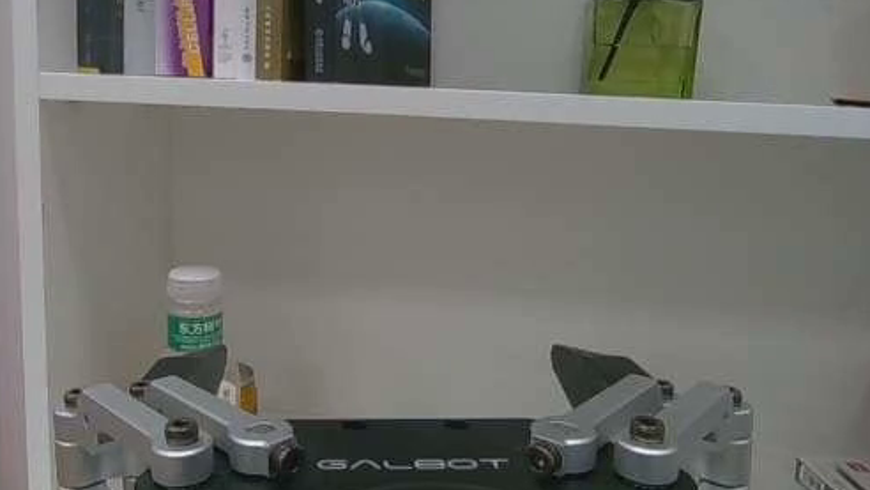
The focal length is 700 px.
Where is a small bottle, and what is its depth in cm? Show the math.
Pixel: (644, 30)
Endpoints: (591, 24), (698, 35)
Size in pixels = sqrt((698 - 591)**2 + (35 - 24)**2) = 108 px
Physical size ~ 8.8 cm
Distance = focal length * physical size / size in pixels = 700 * 8.8 / 108 = 57.0 cm
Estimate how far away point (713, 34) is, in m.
0.613
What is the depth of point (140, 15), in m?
0.508
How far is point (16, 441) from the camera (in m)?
0.764
